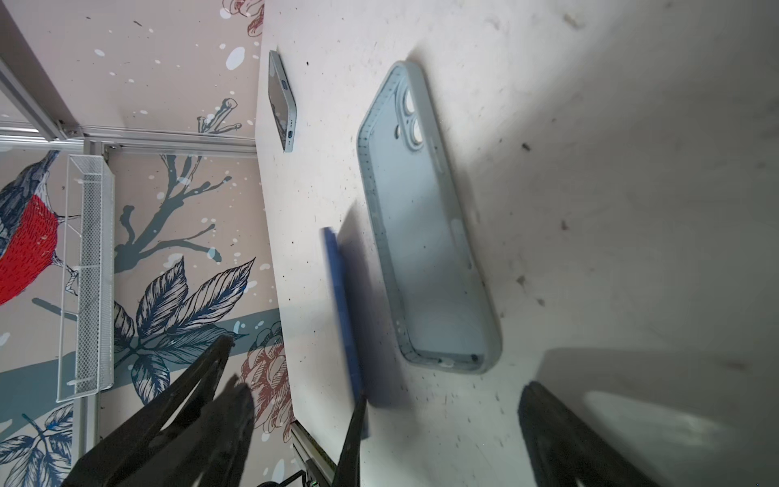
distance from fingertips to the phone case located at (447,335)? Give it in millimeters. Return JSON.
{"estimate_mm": 61}
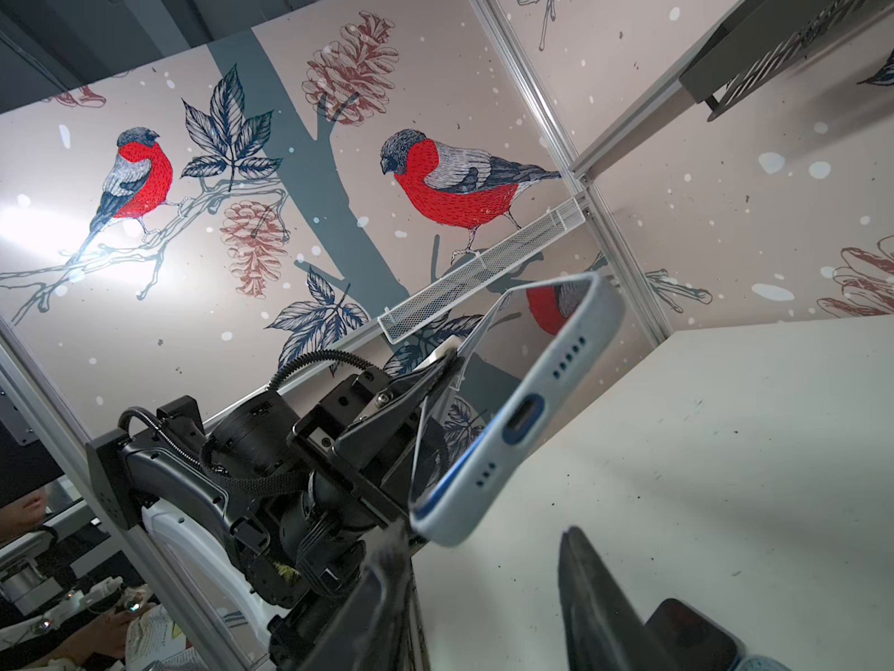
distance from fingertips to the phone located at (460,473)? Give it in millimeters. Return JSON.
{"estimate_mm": 25}
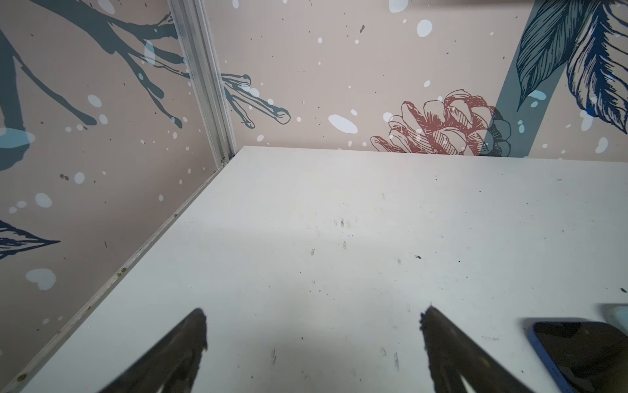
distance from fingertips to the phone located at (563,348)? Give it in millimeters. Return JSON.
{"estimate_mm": 221}
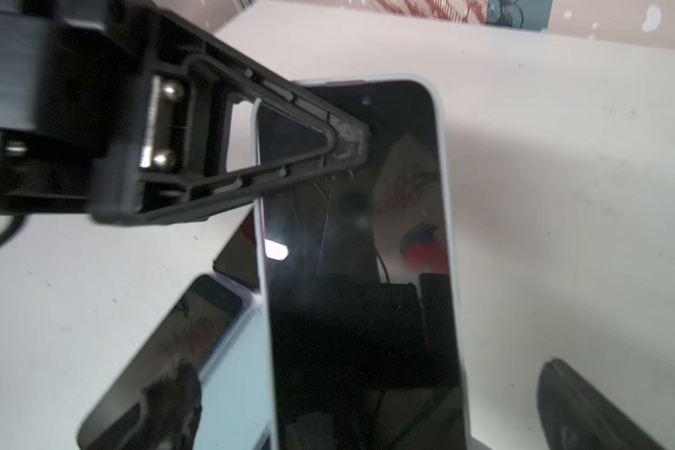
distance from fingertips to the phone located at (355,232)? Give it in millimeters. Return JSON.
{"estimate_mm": 49}
